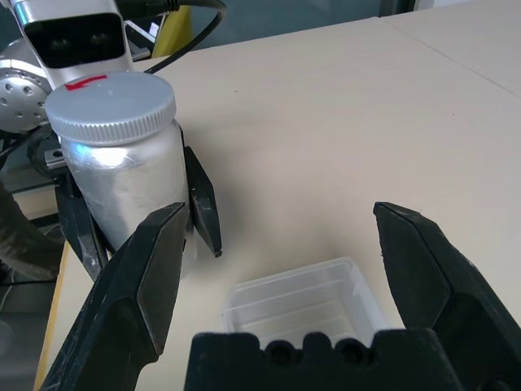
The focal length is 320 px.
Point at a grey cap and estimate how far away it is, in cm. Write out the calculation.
Location: (112, 107)
Edge pixels: (49, 120), (173, 98)
Size in the image = sqrt((173 - 49)^2 + (120 - 98)^2) = 126 px
Real size ≈ 4.7 cm
Distance = focal length * real size / size in the image = 320 * 4.7 / 126 = 11.9 cm
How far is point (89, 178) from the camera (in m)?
0.138
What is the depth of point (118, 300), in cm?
7.2
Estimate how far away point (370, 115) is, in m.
0.411
